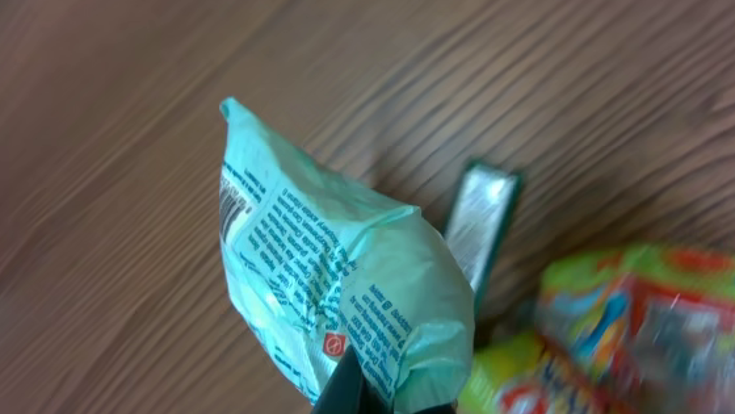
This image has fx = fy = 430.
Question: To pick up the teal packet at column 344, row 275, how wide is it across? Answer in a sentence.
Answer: The teal packet at column 344, row 275 is approximately 4.8 centimeters in width.

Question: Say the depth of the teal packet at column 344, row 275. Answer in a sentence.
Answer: The distance between the camera and the teal packet at column 344, row 275 comes out to 8.9 centimeters.

